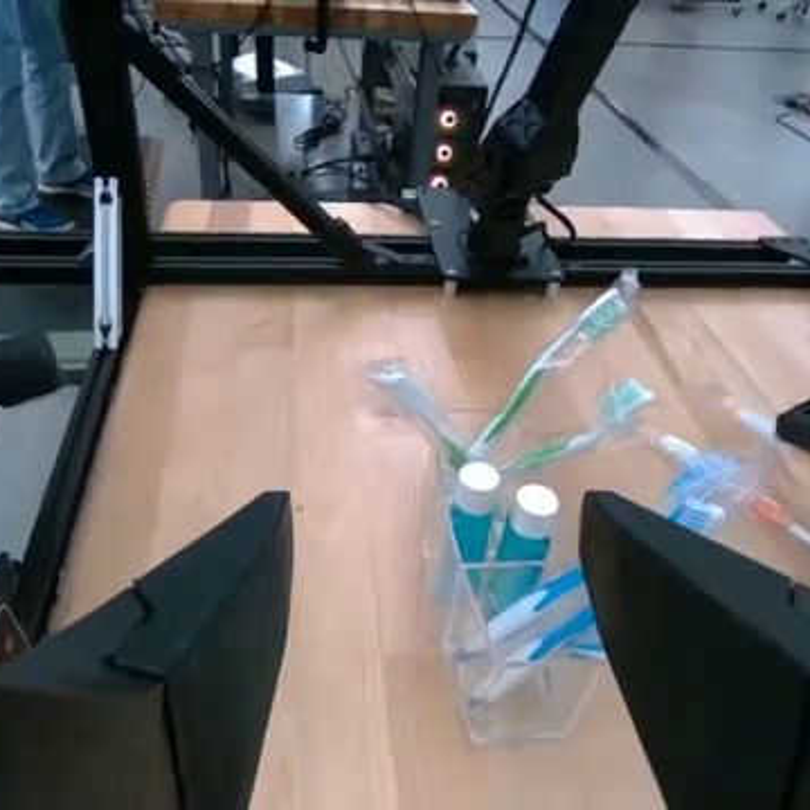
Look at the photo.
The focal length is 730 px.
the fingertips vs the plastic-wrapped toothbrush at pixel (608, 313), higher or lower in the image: lower
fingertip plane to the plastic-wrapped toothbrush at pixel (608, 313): 12.2 in
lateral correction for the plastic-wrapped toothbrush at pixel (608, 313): right
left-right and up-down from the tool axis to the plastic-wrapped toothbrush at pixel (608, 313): 4.8 in right, 1.8 in down
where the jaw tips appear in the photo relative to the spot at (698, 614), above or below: above
